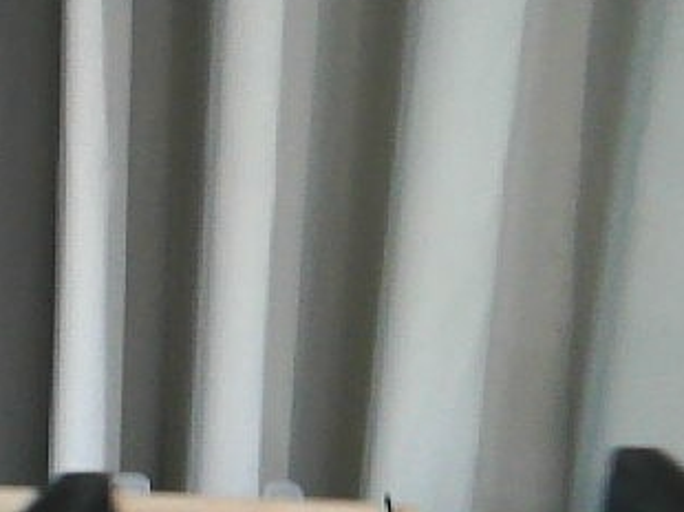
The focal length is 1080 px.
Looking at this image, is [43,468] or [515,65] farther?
[43,468]

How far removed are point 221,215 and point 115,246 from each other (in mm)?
57

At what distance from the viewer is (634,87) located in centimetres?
59.2

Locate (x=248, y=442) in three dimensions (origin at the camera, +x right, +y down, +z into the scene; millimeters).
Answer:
(-51, 102, 595)

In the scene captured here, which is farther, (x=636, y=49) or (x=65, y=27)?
(x=636, y=49)

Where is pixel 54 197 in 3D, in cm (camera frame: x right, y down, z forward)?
(-15.5, -3.2, 59.1)

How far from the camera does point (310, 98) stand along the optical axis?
562 millimetres

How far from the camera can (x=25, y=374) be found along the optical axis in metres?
0.604

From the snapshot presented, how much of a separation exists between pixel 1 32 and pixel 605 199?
334mm

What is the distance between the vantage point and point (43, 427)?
2.036ft

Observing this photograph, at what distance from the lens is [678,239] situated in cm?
60.0

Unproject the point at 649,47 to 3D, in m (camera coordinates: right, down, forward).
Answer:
(0.168, -0.114, 0.585)

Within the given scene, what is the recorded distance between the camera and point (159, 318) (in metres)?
0.598

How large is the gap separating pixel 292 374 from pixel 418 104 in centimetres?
16.1

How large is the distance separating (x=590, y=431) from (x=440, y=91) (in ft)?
0.726

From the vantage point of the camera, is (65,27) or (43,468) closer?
(65,27)

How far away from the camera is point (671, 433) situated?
623 mm

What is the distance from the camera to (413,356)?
0.594 meters

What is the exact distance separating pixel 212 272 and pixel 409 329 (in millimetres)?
111

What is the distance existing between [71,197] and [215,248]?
0.253 feet

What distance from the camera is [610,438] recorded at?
627mm
